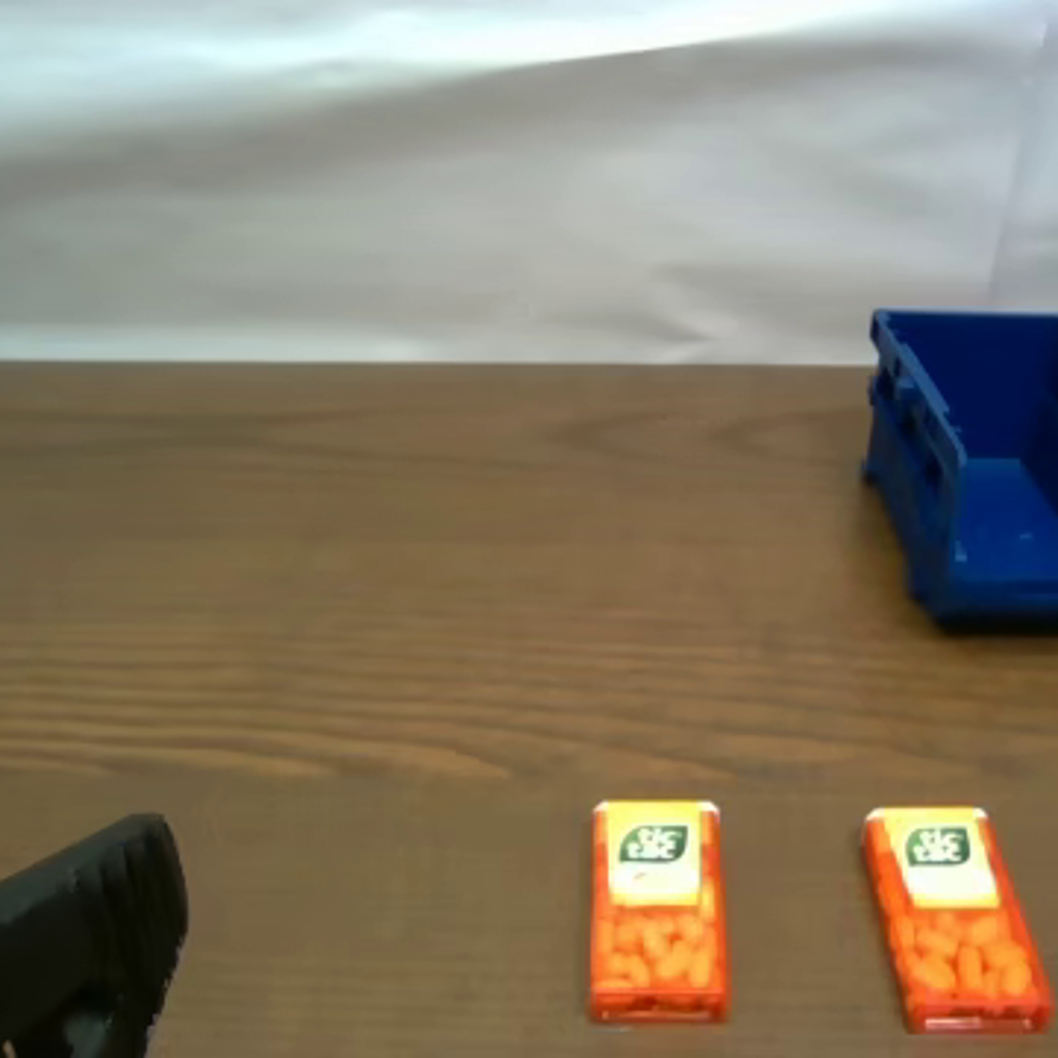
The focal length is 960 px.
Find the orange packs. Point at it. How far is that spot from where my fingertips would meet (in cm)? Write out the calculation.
Where the fingertips would meet: at (625, 884), depth: about 9.6 cm
Orange packs: at (659, 912), depth: about 26.8 cm
Forward = object depth - fingertip depth = 26.8 - 9.6 = 17.2 cm
Right of the fingertips: about 1.0 cm
Down from the fingertips: about 7.1 cm
Straight-line distance = sqrt(forward^2 + right^2 + down^2) = sqrt(17.2^2 + 1.0^2 + 7.1^2) = 18.6 cm
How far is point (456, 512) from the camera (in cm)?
46.9
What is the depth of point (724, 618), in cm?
39.7
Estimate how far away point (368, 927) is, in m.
0.28
